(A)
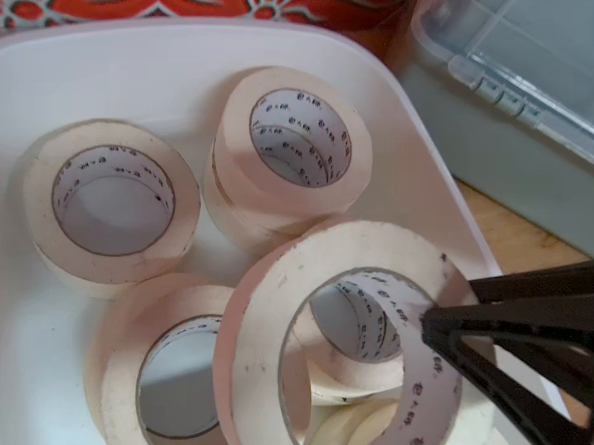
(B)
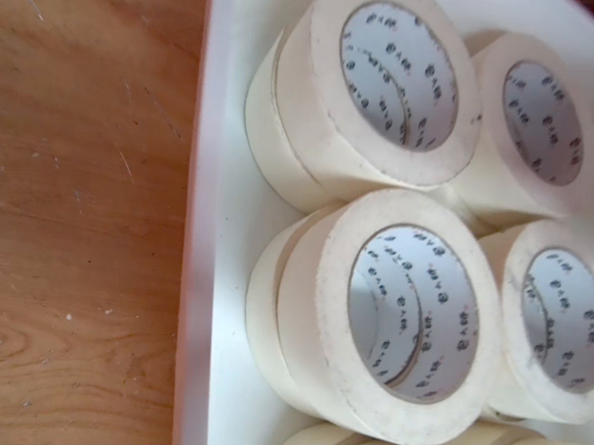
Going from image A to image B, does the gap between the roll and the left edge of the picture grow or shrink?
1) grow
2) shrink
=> 1
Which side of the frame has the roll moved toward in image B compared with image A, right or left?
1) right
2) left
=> 1
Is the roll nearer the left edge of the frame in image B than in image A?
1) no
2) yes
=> 1
